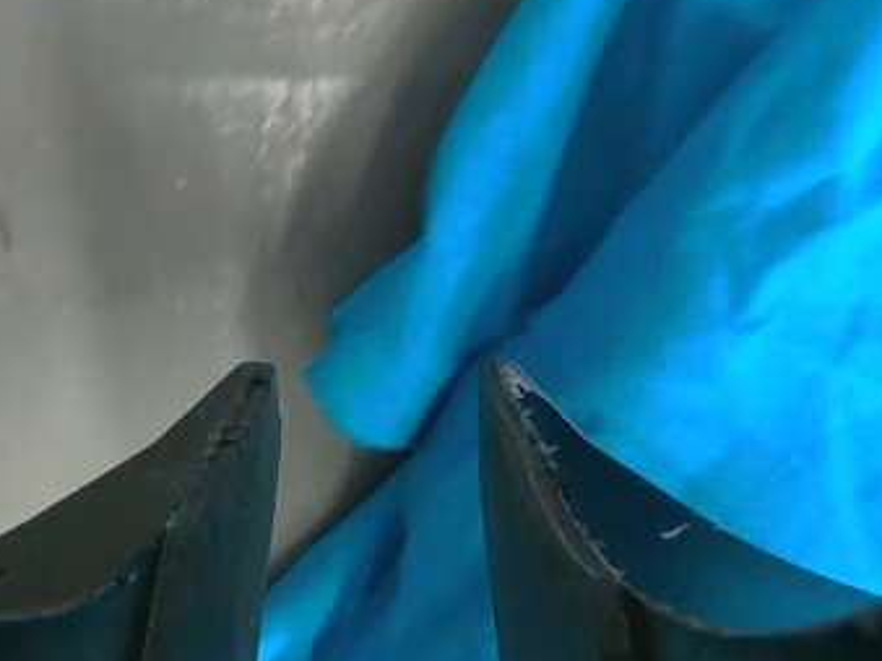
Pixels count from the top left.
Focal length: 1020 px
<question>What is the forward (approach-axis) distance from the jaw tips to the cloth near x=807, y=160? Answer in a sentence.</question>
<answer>Only counting the approach direction, the cloth near x=807, y=160 is forward of the fingertip plane by 0.8 inches.</answer>
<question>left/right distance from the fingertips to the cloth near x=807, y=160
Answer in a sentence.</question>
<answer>The left-right offset of the cloth near x=807, y=160 with respect to the end effector is 2.4 inches right.</answer>
